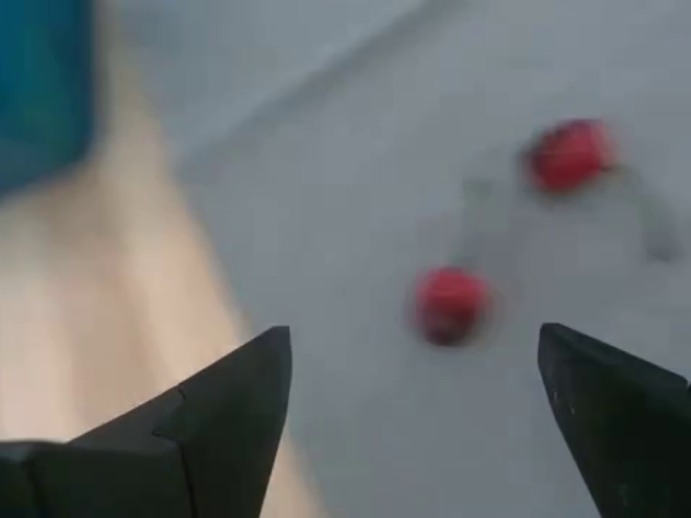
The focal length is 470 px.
Can you tell how far the point at (402, 361) is from the camera? No need to be exact. Use a full sentence.
The estimated depth of the point at (402, 361) from the camera is 6 inches.
In terms of distance to the camera, which is greater: the point at (179, 262) or the point at (521, 465)? Use a full sentence.
In terms of distance to the camera, between the point at (179, 262) and the point at (521, 465) the larger belongs to the point at (179, 262).
Would you say the point at (197, 419) sits under 1.6 inches away from the camera? Return a boolean.
False
Is it the point at (400, 419) or the point at (609, 397) that's farther from the camera? Use a full sentence.
Of the point at (400, 419) and the point at (609, 397), the one with the larger depth is the point at (400, 419).
Quick one: depth of the point at (516, 242)? No need to be exact. Use a full sentence.
In this image, the depth of the point at (516, 242) is roughly 6 inches.
Checking: how far is the point at (516, 242) from the point at (609, 397)? No need to be exact. Use a full sentence.
The real-world distance between the point at (516, 242) and the point at (609, 397) is approximately 3 inches.
